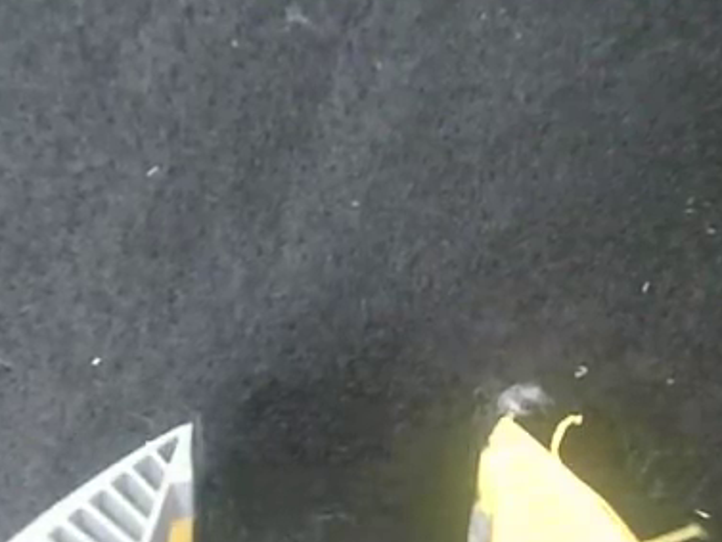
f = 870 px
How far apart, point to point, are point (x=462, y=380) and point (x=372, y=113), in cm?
4.4
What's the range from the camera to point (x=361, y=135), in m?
0.136
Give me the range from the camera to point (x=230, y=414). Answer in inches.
5.5
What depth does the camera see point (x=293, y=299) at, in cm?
13.8
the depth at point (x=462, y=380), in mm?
140
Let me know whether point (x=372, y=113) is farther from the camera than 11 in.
No.
